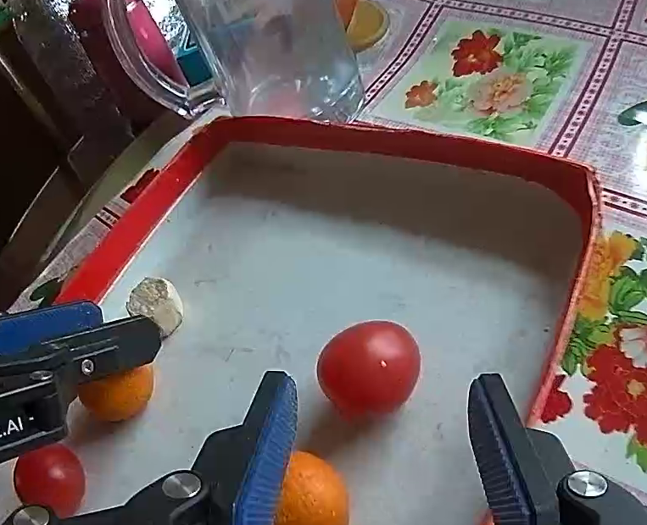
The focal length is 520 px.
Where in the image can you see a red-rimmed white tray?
(408, 151)

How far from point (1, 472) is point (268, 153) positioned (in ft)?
0.71

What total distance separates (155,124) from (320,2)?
19.2 centimetres

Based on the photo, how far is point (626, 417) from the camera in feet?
0.47

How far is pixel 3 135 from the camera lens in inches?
37.38

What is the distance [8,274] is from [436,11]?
1.249ft

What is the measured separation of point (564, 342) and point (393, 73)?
0.22 m

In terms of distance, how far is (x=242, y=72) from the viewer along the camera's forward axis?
26.4cm

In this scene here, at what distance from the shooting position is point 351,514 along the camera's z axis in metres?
0.15

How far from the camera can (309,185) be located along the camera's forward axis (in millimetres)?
255

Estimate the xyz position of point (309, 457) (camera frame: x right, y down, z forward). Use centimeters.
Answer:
(-0.5, 5.9, 14.9)

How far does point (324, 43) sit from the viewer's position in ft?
0.84

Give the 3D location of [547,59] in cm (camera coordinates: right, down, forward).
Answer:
(12.5, -11.6, 26.1)

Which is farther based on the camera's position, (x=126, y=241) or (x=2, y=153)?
(x=2, y=153)

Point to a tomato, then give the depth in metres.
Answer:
(369, 367), 0.156 metres

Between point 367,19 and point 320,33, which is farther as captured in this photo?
point 367,19

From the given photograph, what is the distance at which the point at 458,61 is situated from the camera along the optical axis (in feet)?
0.95

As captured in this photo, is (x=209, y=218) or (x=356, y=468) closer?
(x=356, y=468)

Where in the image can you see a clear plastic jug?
[245, 0]

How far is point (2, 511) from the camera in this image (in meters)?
0.19
